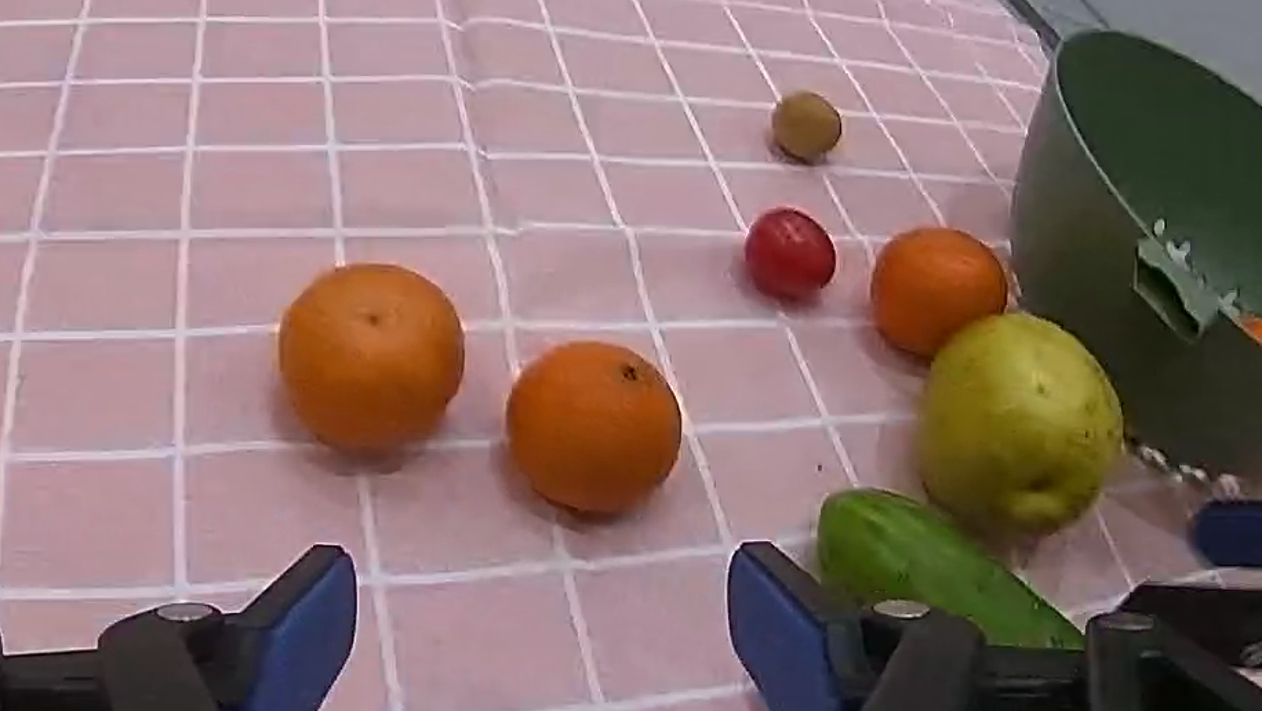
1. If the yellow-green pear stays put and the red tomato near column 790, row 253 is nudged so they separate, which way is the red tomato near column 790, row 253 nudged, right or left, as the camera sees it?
Left.
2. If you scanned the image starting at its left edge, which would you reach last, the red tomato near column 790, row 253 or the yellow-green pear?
The yellow-green pear.
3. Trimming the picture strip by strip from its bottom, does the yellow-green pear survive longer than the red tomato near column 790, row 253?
No.
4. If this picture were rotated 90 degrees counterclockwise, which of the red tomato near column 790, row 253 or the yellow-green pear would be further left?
The red tomato.
